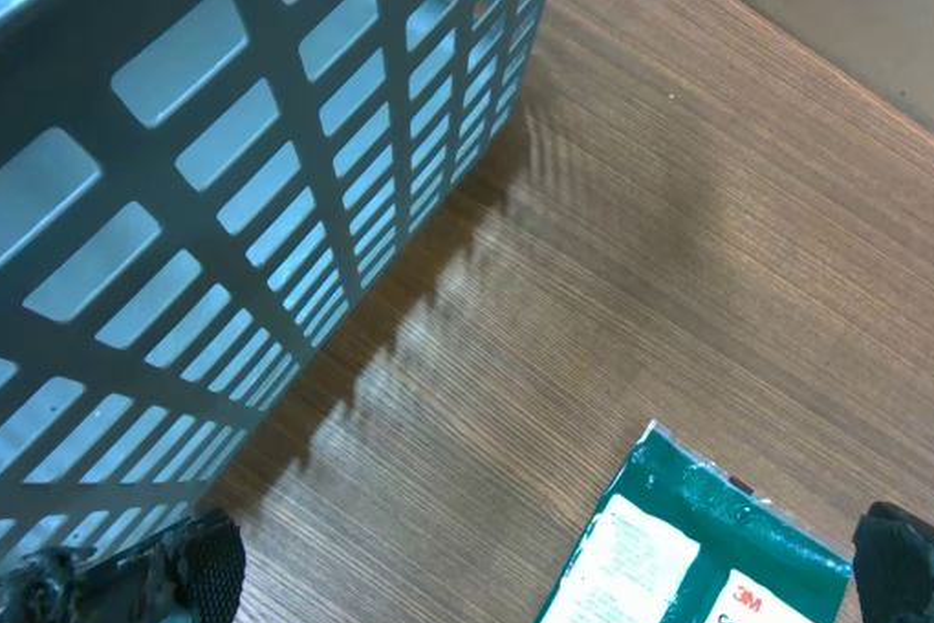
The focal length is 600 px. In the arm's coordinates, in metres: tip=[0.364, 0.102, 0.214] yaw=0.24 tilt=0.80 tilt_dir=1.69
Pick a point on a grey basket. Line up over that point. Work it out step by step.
Grey basket: at (224, 143)
Spot straight below the gripper: (494, 535)
Offset right in the image ≈ -0.069 m
Offset up in the image ≈ 0.079 m
Image right, in the arm's axes = (cos(yaw), sin(yaw)) = (cos(0.24), sin(0.24)) = (0.971, 0.238)
Image up, in the arm's axes = (-sin(yaw), cos(yaw)) = (-0.238, 0.971)
Move = offset right × image right + offset up × image up = -0.069 × (0.971, 0.238) + 0.079 × (-0.238, 0.971) = (-0.086, 0.060) m
Goal = tip + move = (0.364, 0.102) + (-0.086, 0.060) = (0.278, 0.162) m
Length of the move = √((-0.086)² + 0.060²) = 0.105 m
Lined up before the move (within 0.02 m)? 0.105 ≥ 0.02, so no
